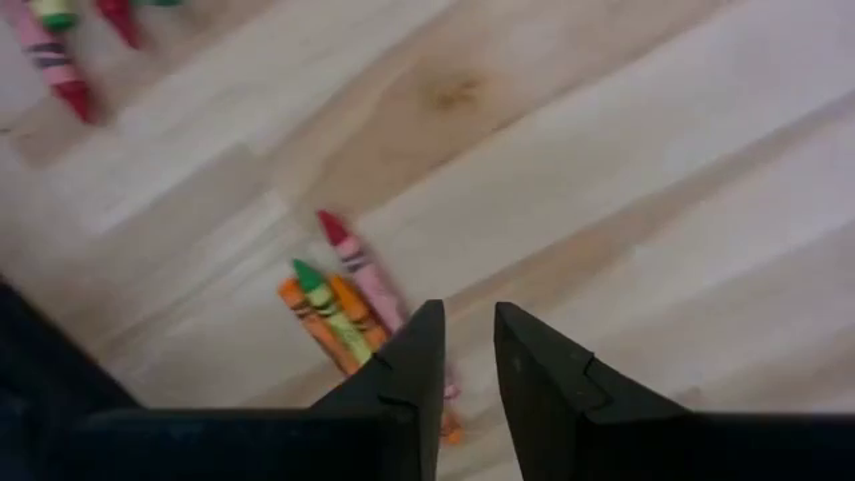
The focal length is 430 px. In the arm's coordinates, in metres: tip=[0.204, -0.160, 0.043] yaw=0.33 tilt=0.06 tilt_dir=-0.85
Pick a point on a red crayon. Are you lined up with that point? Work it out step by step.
Red crayon: at (43, 47)
Where the gripper would land: (456, 240)
Gap right in the picture ~ -0.126 m
Gap up in the picture ~ 0.065 m
Picture right, in the arm's axes = (cos(yaw), sin(yaw)) = (cos(0.33), sin(0.33)) = (0.946, 0.324)
Picture up, in the arm's axes = (-sin(yaw), cos(yaw)) = (-0.324, 0.946)
Move = gap right * picture right + gap up * picture up = -0.126 * (0.946, 0.324) + 0.065 * (-0.324, 0.946) = (-0.140, 0.021) m
New position = tip + move = (0.204, -0.160) + (-0.140, 0.021) = (0.064, -0.139) m
Length of the move = sqrt((-0.140)**2 + 0.021**2) = 0.142 m
Lined up (within 0.02 m)? 0.142 >= 0.02, so no
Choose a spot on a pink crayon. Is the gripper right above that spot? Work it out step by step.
Pink crayon: at (361, 266)
Where the gripper would land: (456, 240)
Gap right in the picture ~ -0.035 m
Gap up in the picture ~ -0.008 m
Picture right, in the arm's axes = (cos(yaw), sin(yaw)) = (cos(0.33), sin(0.33)) = (0.946, 0.324)
Picture up, in the arm's axes = (-sin(yaw), cos(yaw)) = (-0.324, 0.946)
Move = gap right * picture right + gap up * picture up = -0.035 * (0.946, 0.324) + (-0.008) * (-0.324, 0.946) = (-0.031, -0.019) m
New position = tip + move = (0.204, -0.160) + (-0.031, -0.019) = (0.173, -0.179) m
Length of the move = sqrt((-0.031)**2 + (-0.019)**2) = 0.036 m
Lined up (within 0.02 m)? 0.036 >= 0.02, so no
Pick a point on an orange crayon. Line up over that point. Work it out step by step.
Orange crayon: at (291, 294)
Where the gripper would land: (456, 240)
Gap right in the picture ~ -0.061 m
Gap up in the picture ~ -0.019 m
Picture right, in the arm's axes = (cos(yaw), sin(yaw)) = (cos(0.33), sin(0.33)) = (0.946, 0.324)
Picture up, in the arm's axes = (-sin(yaw), cos(yaw)) = (-0.324, 0.946)
Move = gap right * picture right + gap up * picture up = -0.061 * (0.946, 0.324) + (-0.019) * (-0.324, 0.946) = (-0.052, -0.038) m
New position = tip + move = (0.204, -0.160) + (-0.052, -0.038) = (0.152, -0.198) m
Length of the move = sqrt((-0.052)**2 + (-0.038)**2) = 0.064 m
Lined up to begin with (within 0.02 m)? 0.064 >= 0.02, so no
